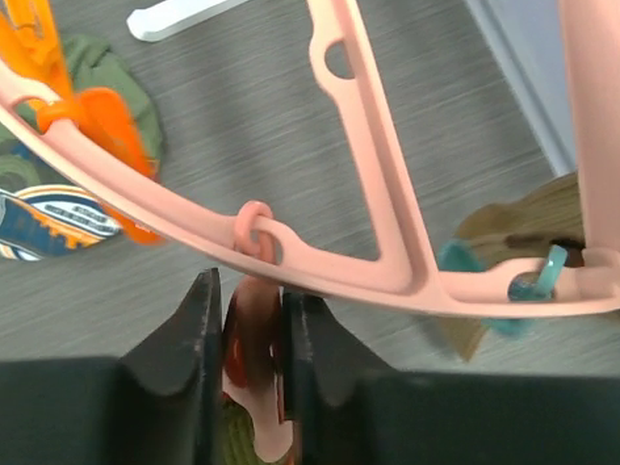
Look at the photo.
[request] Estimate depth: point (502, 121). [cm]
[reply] 53.2 cm.
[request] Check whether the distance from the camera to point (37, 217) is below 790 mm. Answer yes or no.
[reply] Yes.
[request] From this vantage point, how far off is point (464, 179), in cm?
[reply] 52.0 cm.
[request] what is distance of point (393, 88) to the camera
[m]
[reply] 0.540 m.
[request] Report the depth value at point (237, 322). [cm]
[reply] 10.8 cm.
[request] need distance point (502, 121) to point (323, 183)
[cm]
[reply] 19.1 cm.
